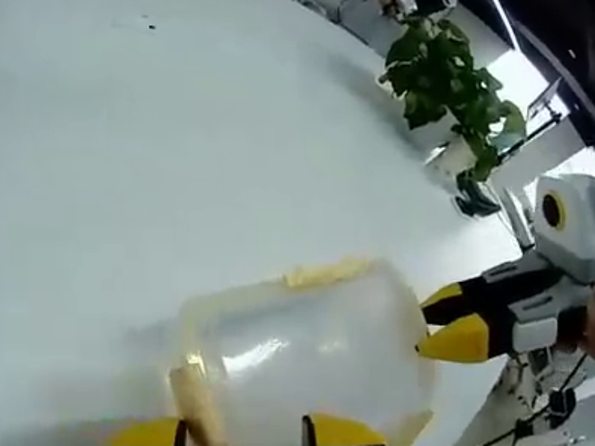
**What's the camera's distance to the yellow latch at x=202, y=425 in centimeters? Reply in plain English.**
The camera sees the yellow latch at x=202, y=425 at a depth of 9.4 cm.

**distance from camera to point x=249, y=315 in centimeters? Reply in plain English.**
The camera depth at point x=249, y=315 is 18.1 cm.

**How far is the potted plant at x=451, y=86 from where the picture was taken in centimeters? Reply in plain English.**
The distance from the camera to the potted plant at x=451, y=86 comes out to 55.5 cm.

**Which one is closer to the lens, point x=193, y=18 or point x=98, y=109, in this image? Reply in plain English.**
In the comparison between point x=193, y=18 and point x=98, y=109, the closer to the camera is point x=98, y=109.

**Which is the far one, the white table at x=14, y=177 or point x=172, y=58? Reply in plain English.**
Of the white table at x=14, y=177 and point x=172, y=58, the one farther from the camera is point x=172, y=58.

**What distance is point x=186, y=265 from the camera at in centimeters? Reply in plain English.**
From where the picture was taken, point x=186, y=265 is about 20.1 cm away.

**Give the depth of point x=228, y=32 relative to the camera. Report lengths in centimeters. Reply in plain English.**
The distance from the camera to point x=228, y=32 is 42.8 cm.

